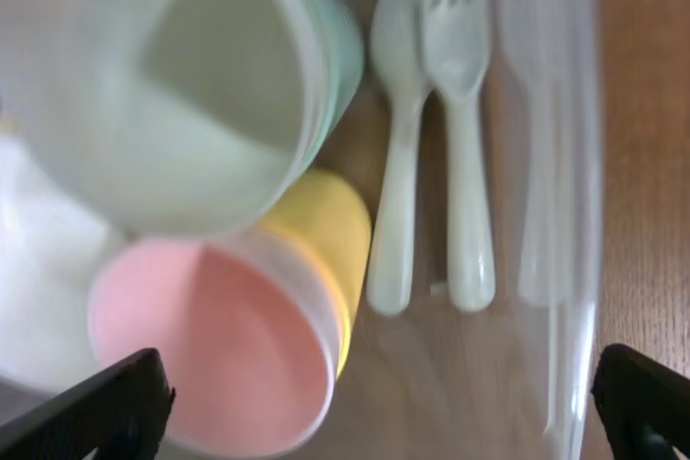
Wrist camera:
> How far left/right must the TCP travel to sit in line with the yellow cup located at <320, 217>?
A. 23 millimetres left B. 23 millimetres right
A.
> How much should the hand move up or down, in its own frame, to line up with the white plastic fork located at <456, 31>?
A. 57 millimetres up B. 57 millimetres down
A.
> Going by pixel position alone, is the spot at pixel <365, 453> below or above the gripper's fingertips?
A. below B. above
A.
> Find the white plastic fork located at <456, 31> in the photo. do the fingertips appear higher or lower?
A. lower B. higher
A.
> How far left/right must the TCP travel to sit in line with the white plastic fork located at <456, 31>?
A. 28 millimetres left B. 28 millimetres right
B.
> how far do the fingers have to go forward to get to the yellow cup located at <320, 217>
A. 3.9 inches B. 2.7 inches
B.
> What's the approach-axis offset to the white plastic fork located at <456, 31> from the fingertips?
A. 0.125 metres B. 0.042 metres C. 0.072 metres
A.
